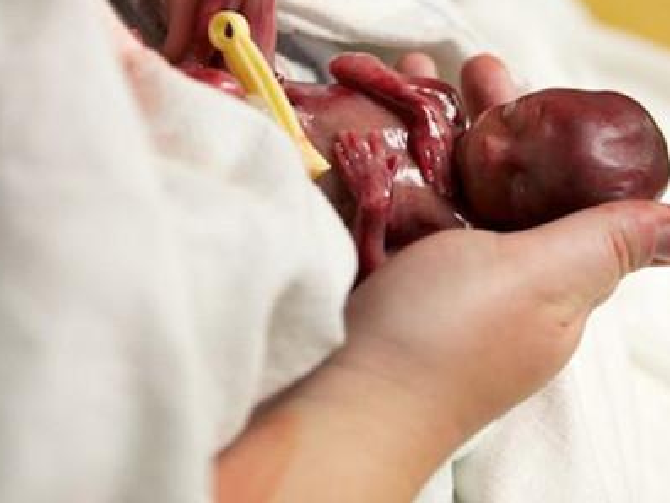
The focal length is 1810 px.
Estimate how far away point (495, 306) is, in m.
0.432
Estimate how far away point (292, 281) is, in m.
0.397
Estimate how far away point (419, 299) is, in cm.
42.8
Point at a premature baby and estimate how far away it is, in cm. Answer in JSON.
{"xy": [434, 137], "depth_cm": 50.0}
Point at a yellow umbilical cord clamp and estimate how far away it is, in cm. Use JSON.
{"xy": [260, 81], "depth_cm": 46.8}
